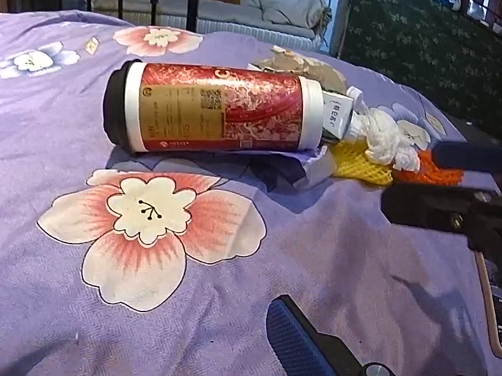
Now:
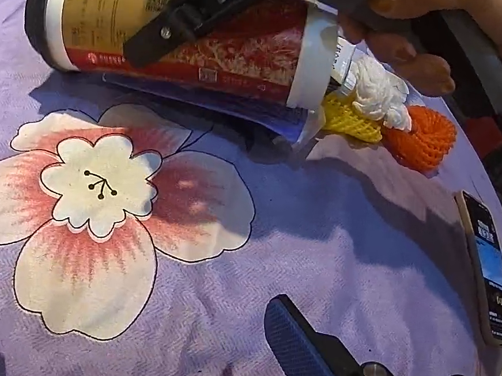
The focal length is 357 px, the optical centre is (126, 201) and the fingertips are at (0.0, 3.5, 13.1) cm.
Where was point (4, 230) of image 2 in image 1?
[78, 234]
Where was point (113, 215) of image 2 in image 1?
[157, 230]
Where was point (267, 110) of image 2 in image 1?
[286, 163]
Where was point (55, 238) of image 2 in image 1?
[114, 241]
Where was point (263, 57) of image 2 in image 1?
[280, 127]
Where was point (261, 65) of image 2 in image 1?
[280, 132]
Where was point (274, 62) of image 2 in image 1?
[287, 129]
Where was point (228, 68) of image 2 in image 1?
[259, 138]
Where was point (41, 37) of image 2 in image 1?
[120, 124]
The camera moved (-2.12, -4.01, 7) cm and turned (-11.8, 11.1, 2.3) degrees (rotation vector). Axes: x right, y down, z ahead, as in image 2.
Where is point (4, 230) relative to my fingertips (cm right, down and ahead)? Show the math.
In image 1: (78, 234)
Lens distortion: small
Corrected for the turn = (78, 234) rotated by (11.8, -11.1, -2.3) degrees = (4, 163)
Parallax in y = 163 − 230 = -67 px
Pixels from centre = 163 − 201 = -38 px
Depth = (focal length × move down − pixels from centre × move ahead) ÷ parallax = (357 × (-4.01) − (-38) × 7) ÷ (-67) = (-1431.57 − (-266)) ÷ (-67) = -1165.57 ÷ (-67) = 17.4 cm
Right of the camera ≈ -6.2 cm
Down from the camera ≈ 1.4 cm
From the fingertips = (right, down, depth) − fingertips = (-6.2, 1.4, 17.4) − (0.0, 3.5, 13.1) = (-6.2, -2.1, 4.3) cm
Would the fingertips close on that exact spot? no
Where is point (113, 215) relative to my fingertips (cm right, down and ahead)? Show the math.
In image 1: (157, 230)
Lens distortion: small
Corrected for the turn = (157, 230) rotated by (11.8, -11.1, -2.3) degrees = (87, 156)
Parallax in y = 156 − 215 = -59 px
Pixels from centre = 156 − 201 = -45 px
Depth = (focal length × move down − pixels from centre × move ahead) ÷ parallax = (357 × (-4.01) − (-45) × 7) ÷ (-59) = (-1431.57 − (-315)) ÷ (-59) = -1116.57 ÷ (-59) = 18.9 cm
Right of the camera = (x − centre x) × depth ÷ focal length = (113 − 126) × 18.9 ÷ 357 = -0.7 cm
Down from the camera = (y − centre y) × depth ÷ focal length = (215 − 201) × 18.9 ÷ 357 = 0.7 cm
From the fingertips = (right, down, depth) − fingertips = (-0.7, 0.7, 18.9) − (0.0, 3.5, 13.1) = (-0.7, -2.8, 5.8) cm
Would the fingertips close on that exact spot? no
